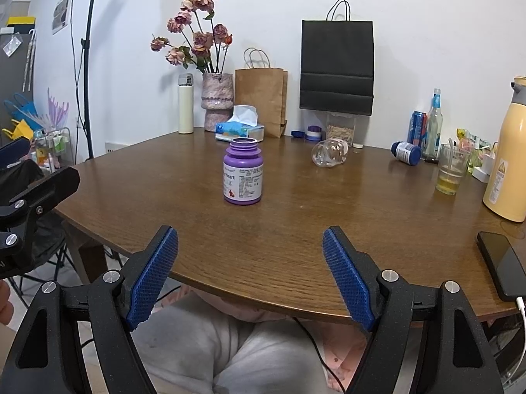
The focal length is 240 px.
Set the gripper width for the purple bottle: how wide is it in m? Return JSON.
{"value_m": 0.062}
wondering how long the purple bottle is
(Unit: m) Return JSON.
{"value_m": 0.106}
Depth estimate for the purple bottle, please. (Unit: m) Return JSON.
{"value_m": 0.355}
